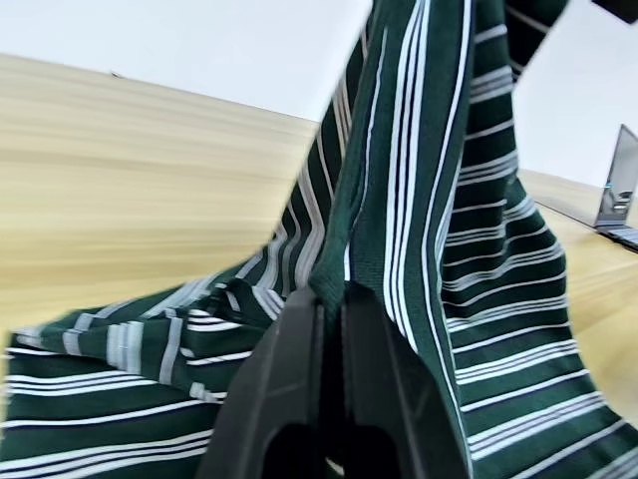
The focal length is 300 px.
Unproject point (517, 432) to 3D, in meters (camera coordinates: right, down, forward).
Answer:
(0.114, 0.103, 0.178)

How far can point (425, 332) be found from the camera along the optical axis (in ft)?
0.398

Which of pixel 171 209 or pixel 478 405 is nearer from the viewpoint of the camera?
pixel 478 405

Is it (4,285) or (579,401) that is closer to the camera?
(4,285)

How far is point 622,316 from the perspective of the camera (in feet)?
1.106

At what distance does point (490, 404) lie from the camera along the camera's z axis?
17.5 centimetres

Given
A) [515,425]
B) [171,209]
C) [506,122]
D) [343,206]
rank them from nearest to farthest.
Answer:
[343,206]
[506,122]
[515,425]
[171,209]

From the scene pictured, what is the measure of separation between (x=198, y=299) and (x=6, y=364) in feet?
0.269

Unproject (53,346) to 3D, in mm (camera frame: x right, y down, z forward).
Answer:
(-123, 40, 136)

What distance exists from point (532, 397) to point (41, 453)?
252mm

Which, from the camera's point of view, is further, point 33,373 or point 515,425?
point 515,425

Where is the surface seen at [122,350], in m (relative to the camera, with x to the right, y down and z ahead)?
(-0.095, 0.043, 0.142)

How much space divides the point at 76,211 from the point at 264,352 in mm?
247

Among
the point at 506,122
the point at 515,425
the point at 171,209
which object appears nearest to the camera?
the point at 506,122

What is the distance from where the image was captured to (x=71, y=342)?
139 millimetres

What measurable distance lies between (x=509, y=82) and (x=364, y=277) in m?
0.111

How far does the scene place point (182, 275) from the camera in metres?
0.205

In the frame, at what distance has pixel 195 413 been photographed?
4.80 inches

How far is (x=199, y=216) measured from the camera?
0.276 meters

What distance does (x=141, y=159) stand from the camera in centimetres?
34.1

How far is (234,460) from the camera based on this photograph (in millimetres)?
49

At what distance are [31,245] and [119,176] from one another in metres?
0.132

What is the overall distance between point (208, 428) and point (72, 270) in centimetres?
13.3
